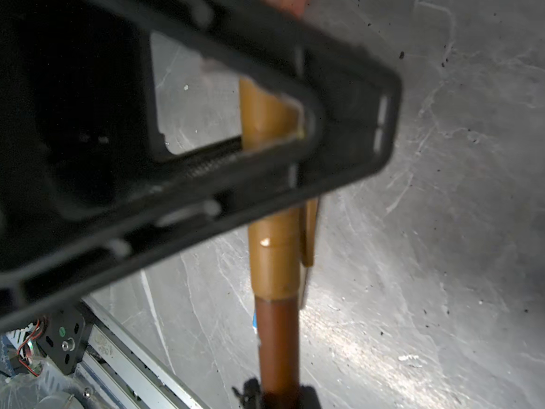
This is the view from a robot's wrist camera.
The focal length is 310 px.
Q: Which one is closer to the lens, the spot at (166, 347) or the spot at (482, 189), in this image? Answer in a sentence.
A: The spot at (482, 189) is nearer.
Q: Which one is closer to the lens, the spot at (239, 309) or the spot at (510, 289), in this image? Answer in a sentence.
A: The spot at (510, 289) is nearer.
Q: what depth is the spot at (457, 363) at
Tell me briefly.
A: 17.9 cm, roughly.
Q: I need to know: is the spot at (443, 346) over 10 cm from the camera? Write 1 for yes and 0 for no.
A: 1
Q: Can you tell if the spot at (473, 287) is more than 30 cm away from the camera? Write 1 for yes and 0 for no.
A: 0
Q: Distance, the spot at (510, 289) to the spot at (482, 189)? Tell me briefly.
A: Roughly 5.4 cm in a straight line.
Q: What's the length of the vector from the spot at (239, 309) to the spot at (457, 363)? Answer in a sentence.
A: The distance is about 15.0 cm.
